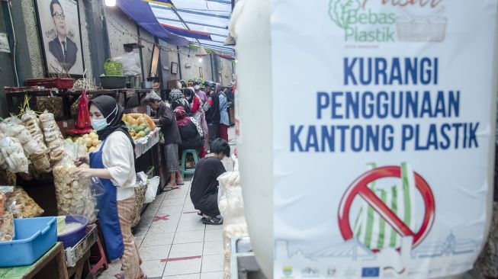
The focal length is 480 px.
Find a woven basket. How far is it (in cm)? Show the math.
Position in the image: (138, 204)
Edges: (132, 227), (146, 184)
Apparent size = √((146 - 132)² + (227 - 184)²) = 45 px
True size ≈ 45.7 cm
Distance from the camera = focal length · true size / apparent size = 480 · 45.7 / 45 = 487.5 cm
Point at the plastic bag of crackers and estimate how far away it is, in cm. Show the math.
Position in the image: (72, 187)
Edges: (62, 144), (91, 221)
Apparent size = √((91 - 62)² + (221 - 144)²) = 82 px
True size ≈ 65.6 cm
Distance from the camera = focal length · true size / apparent size = 480 · 65.6 / 82 = 384.0 cm
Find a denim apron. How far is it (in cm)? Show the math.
Position in the image: (108, 210)
Edges: (102, 142), (116, 258)
Apparent size = √((116 - 102)² + (258 - 142)²) = 117 px
True size ≈ 90.3 cm
Distance from the camera = focal length · true size / apparent size = 480 · 90.3 / 117 = 370.5 cm
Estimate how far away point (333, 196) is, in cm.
179.6
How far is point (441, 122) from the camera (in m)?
1.796
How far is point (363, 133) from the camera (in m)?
1.789
